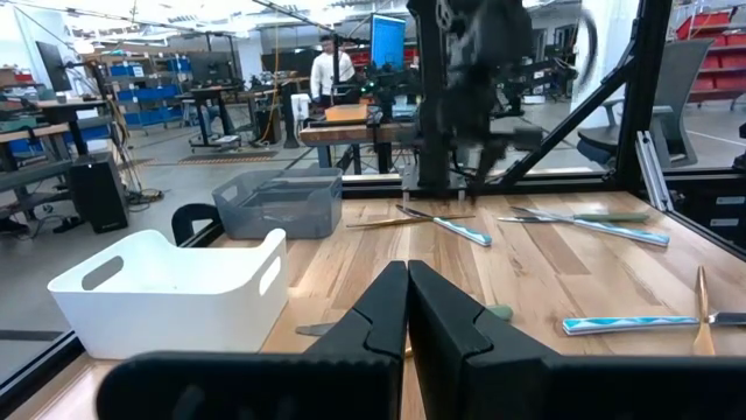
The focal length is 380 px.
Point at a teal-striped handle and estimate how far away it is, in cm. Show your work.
Pixel: (576, 326)
Edge pixels: (563, 327), (698, 322)
Size in pixels = √((698 − 563)² + (327 − 322)²) = 135 px
Physical size ≈ 12.2 cm
Depth = focal length × physical size / size in pixels = 380 × 12.2 / 135 = 34.3 cm
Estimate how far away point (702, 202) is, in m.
0.687
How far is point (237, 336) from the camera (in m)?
0.333
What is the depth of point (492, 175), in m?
0.735
